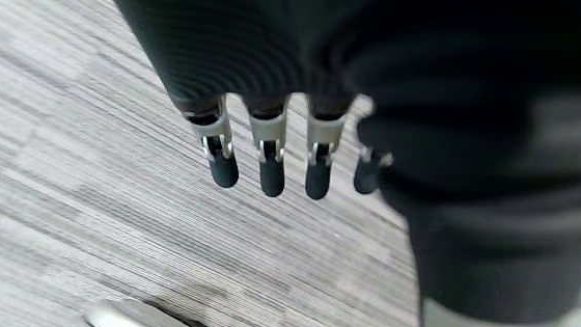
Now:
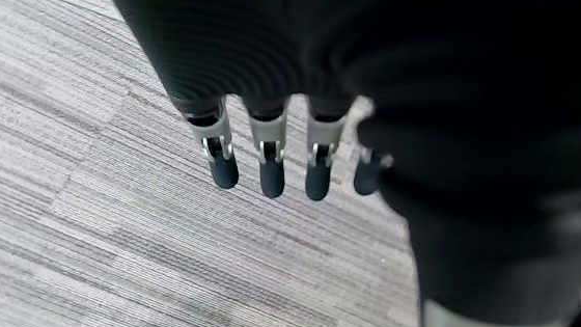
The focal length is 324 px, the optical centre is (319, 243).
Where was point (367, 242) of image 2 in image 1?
[324, 218]
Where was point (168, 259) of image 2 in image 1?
[132, 219]
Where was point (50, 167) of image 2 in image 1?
[15, 121]
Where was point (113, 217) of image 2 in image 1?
[78, 174]
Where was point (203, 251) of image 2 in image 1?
[167, 215]
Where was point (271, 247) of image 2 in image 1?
[233, 216]
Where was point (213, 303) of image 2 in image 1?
[174, 263]
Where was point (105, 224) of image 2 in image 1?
[70, 181]
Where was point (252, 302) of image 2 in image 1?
[212, 265]
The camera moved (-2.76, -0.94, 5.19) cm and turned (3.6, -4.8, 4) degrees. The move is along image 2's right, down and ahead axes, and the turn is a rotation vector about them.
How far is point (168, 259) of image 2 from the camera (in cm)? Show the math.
Match in image 1: (132, 219)
Lens distortion: small
Corrected for the turn = (132, 219) rotated by (-3.6, 4.8, -4) degrees = (166, 252)
Parallax in y = 252 - 259 = -7 px, too small to triangulate
Estimated depth ≈ 50.6 cm
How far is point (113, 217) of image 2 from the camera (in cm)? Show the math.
Match in image 1: (78, 174)
Lens distortion: small
Corrected for the turn = (78, 174) rotated by (-3.6, 4.8, -4) degrees = (117, 213)
Parallax in x = 117 - 113 = 4 px, too small to triangulate
Estimated depth ≈ 49.7 cm
